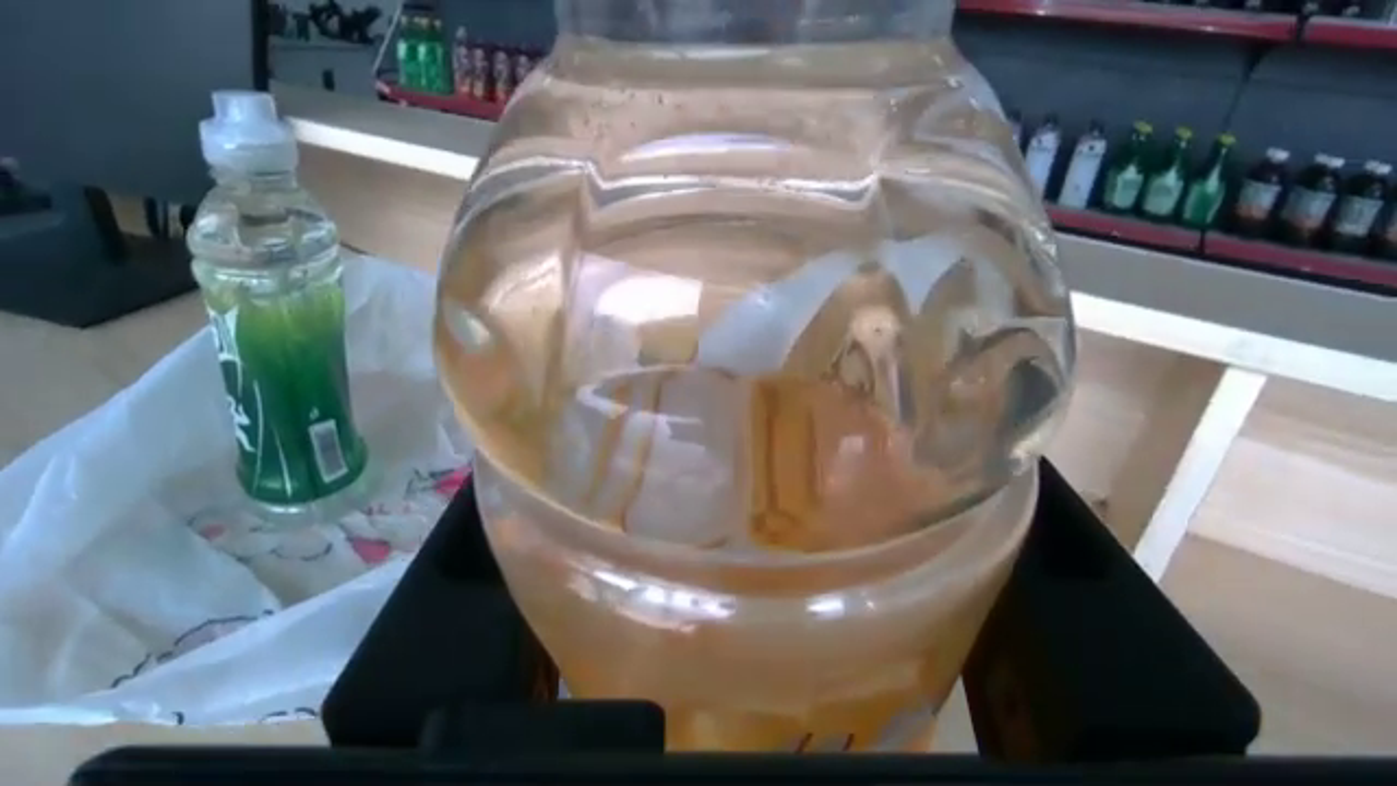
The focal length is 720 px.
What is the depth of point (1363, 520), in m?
0.44
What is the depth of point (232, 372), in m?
0.37
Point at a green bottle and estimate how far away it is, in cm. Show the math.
Location: (276, 348)
Endpoints: (233, 92), (314, 501)
Span in the image = √((314 − 233)² + (501 − 92)²) = 417 px
Physical span ≈ 21.6 cm
Depth = focal length × physical span ÷ span in the image = 720 × 21.6 ÷ 417 = 37.3 cm
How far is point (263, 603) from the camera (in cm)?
35.7
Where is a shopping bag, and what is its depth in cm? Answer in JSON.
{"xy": [132, 544], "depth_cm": 37.5}
